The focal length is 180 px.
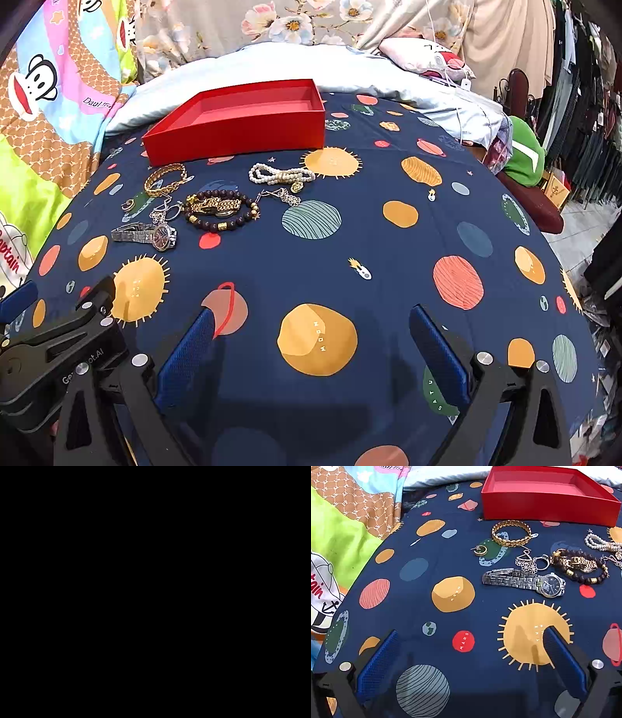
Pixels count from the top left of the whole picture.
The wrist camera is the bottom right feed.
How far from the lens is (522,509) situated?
0.237m

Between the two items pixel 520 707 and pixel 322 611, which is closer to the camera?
pixel 520 707

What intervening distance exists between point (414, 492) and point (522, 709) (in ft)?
1.817

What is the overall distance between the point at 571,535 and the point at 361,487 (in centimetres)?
53.2

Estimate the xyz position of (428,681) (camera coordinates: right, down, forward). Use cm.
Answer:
(-3.1, 7.4, 12.8)

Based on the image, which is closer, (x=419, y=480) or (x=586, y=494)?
(x=586, y=494)

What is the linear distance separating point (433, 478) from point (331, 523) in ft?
1.004

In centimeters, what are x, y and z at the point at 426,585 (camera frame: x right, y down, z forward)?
(-4.6, -0.7, 19.8)

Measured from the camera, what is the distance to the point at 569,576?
167mm

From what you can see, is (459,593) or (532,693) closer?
(532,693)

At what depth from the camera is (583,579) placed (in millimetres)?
160

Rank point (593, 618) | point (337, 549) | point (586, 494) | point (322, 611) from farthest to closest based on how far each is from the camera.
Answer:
1. point (586, 494)
2. point (337, 549)
3. point (322, 611)
4. point (593, 618)

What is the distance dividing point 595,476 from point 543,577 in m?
0.490

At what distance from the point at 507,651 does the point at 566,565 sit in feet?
0.397

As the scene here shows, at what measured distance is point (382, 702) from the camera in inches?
4.65

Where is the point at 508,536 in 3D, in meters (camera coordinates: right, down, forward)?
(0.059, -0.077, 0.232)

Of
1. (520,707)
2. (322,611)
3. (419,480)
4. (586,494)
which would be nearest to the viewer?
(520,707)

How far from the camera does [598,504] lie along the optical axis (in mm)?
189

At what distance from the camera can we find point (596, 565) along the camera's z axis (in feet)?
0.562

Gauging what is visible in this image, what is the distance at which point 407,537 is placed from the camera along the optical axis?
280mm

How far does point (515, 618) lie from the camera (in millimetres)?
154

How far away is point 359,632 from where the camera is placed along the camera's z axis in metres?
0.168

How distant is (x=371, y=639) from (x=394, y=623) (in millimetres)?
32
